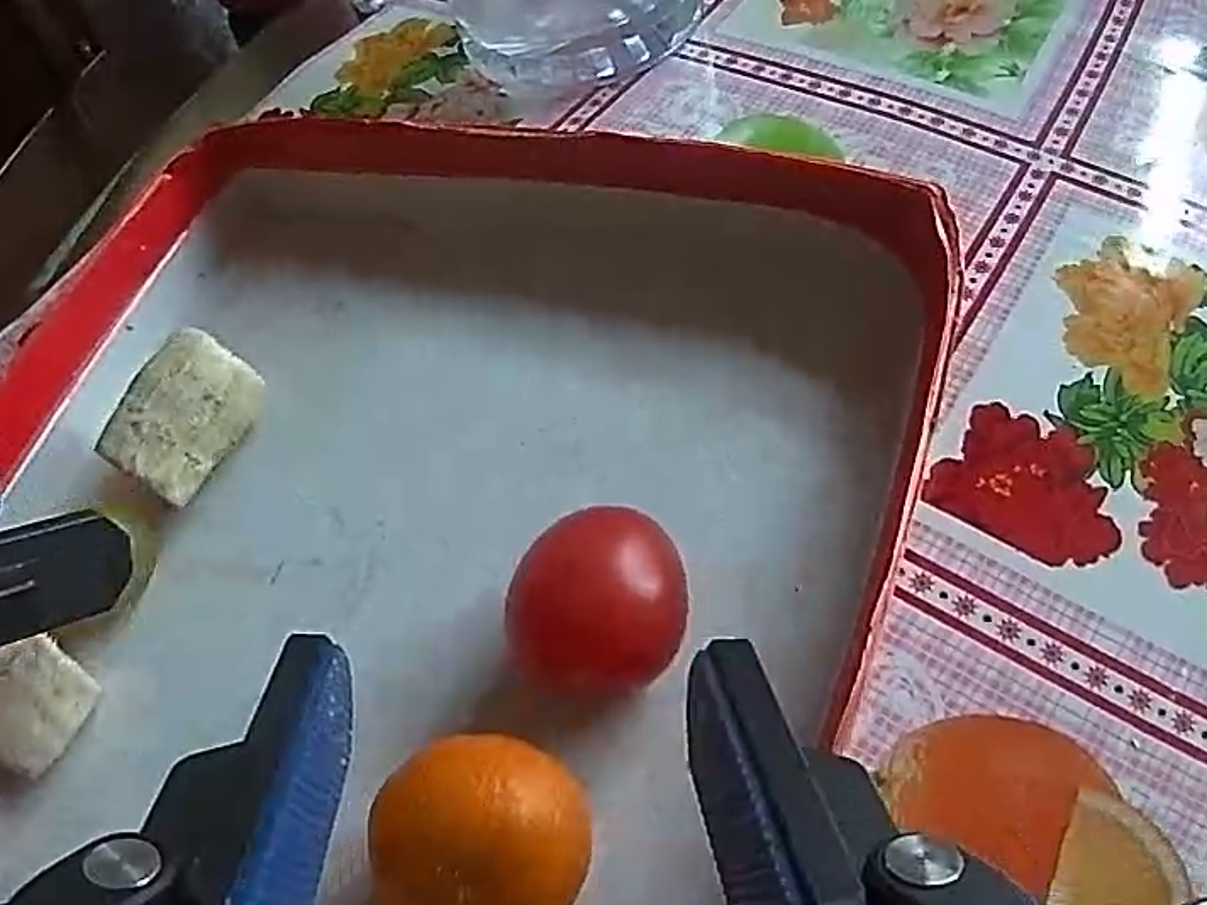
Query: Would the orange at (480, 836) have to move leftward in the image to sit directly above or below the pale banana chunk?
Result: Yes.
Query: If the items were numbered upward starting from the bottom of the picture, which of the orange at (480, 836) or the pale banana chunk gets the larger number?
Result: The pale banana chunk.
Query: Does nudging the red tomato at (595, 599) on its left side, as the camera sees it, move it closer or farther, relative to the pale banana chunk?
Result: Farther.
Query: With y pointing up, when moving the mouse from the orange at (480, 836) to the red tomato at (595, 599), is the vertical offset positive or negative?
Result: Positive.
Query: In a camera frame with z pointing forward, is the z-offset from the orange at (480, 836) to the pale banana chunk positive or negative?
Result: Positive.
